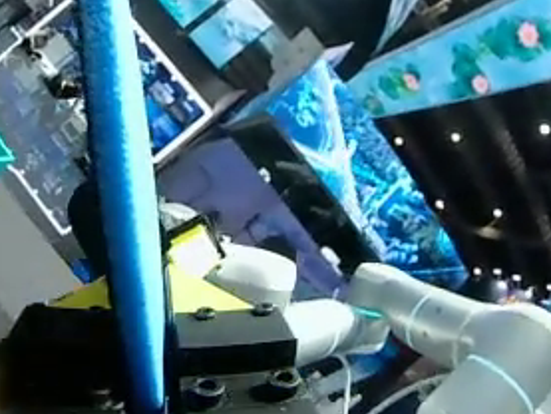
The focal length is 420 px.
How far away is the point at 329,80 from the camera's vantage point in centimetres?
292.3

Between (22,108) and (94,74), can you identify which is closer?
(94,74)

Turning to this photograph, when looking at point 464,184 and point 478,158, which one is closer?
point 478,158

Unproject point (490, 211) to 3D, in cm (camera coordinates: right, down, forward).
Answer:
(327.8, 24.2, 581.8)

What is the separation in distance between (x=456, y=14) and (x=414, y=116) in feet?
5.60

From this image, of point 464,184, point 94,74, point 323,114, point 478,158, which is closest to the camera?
point 94,74

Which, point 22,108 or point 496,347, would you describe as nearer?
point 496,347

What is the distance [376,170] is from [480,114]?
2.69 m

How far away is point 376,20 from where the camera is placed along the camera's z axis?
5.21 m

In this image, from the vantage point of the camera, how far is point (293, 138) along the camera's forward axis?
2.87 meters

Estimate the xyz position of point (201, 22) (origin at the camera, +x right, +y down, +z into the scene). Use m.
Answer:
(-1.050, -2.751, 5.824)

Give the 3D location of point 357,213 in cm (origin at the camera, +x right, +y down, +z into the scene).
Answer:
(59.9, 6.6, 306.4)

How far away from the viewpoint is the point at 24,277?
0.66 m

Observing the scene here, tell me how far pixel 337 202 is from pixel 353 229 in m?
0.27

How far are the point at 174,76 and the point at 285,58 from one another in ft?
5.71

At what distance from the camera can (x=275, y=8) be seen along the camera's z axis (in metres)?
6.16

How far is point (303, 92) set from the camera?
2866 millimetres

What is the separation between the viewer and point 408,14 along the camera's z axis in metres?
4.73

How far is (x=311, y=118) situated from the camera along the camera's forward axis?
114.21 inches

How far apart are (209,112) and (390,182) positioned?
372.0cm

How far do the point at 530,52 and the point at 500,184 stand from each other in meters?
2.13

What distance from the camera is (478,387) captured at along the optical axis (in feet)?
1.26

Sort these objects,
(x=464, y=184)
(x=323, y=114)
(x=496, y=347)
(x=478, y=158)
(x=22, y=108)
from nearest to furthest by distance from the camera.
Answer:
(x=496, y=347), (x=323, y=114), (x=22, y=108), (x=478, y=158), (x=464, y=184)
